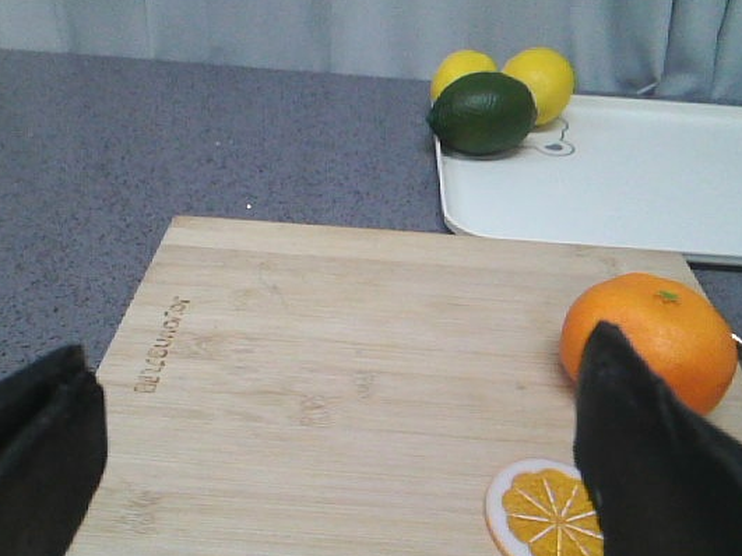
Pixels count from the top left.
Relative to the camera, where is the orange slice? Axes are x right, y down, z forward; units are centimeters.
(7.3, 10.3, 27.9)
